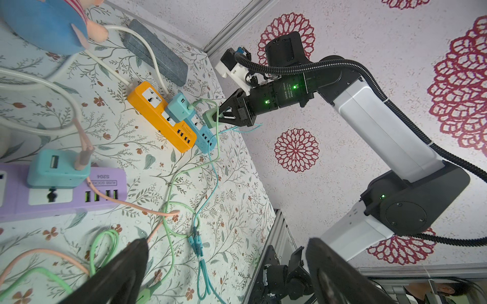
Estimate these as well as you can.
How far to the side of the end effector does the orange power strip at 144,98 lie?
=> 16.7 cm to the left
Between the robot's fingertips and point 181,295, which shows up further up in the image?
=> The robot's fingertips
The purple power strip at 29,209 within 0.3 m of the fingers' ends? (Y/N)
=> Y
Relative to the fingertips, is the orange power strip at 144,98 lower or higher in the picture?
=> Higher
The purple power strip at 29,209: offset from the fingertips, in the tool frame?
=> 20.1 cm to the left; 3.7 cm down; 6.3 cm forward
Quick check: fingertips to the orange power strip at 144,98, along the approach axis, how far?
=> Approximately 27.4 cm
